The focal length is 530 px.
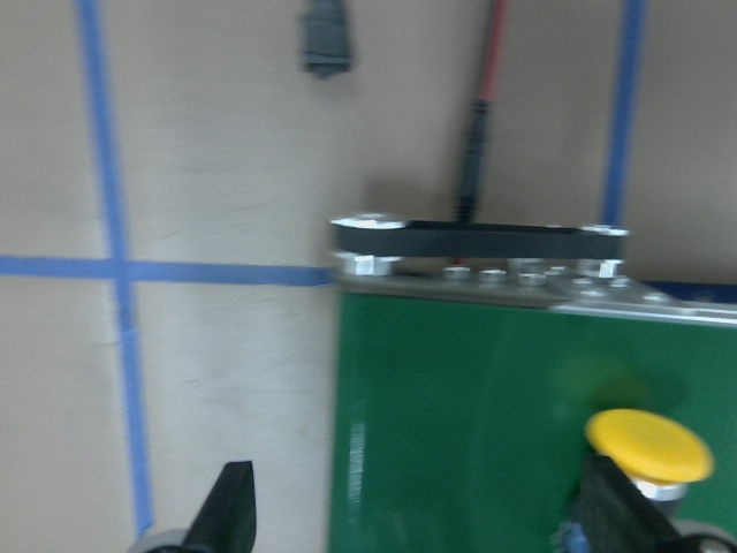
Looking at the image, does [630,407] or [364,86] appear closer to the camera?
[630,407]

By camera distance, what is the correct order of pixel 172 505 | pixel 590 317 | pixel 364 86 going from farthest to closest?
pixel 172 505 → pixel 364 86 → pixel 590 317

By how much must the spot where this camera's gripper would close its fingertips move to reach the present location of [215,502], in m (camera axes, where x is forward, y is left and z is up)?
(-0.037, 0.048, 0.006)

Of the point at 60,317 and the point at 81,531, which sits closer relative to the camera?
the point at 60,317

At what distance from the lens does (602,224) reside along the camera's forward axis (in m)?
0.266

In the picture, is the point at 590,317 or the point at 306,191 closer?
the point at 590,317

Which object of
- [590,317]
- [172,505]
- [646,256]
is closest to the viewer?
[590,317]

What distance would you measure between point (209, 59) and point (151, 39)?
0.027 meters

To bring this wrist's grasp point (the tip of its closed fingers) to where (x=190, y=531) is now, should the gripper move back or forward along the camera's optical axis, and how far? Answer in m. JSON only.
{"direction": "back", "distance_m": 0.048}

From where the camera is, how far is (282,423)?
295 mm

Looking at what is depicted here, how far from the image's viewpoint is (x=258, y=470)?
0.302 metres

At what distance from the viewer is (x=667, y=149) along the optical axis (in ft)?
0.850

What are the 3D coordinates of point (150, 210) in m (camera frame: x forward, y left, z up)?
(0.262, 0.109, 0.034)

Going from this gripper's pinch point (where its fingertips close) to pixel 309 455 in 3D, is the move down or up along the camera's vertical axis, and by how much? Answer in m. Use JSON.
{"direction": "down", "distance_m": 0.042}

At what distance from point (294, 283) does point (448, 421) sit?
0.347 ft

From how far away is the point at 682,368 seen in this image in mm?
211

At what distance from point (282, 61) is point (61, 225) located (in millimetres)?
135

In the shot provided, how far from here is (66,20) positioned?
23.9 cm

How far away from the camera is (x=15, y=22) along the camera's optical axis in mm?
238

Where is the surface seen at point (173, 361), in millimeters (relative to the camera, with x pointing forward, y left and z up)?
(283, 105, -44)

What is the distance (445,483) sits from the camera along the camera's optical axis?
22.6 centimetres

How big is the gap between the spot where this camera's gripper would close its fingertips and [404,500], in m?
0.079

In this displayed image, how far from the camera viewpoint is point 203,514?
0.387 ft

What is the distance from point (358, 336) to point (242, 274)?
0.088 meters

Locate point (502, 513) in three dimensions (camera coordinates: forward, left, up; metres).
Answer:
(0.229, -0.056, -0.101)

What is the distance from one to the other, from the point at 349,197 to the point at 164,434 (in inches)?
6.55

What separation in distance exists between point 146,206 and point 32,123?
6.3 cm
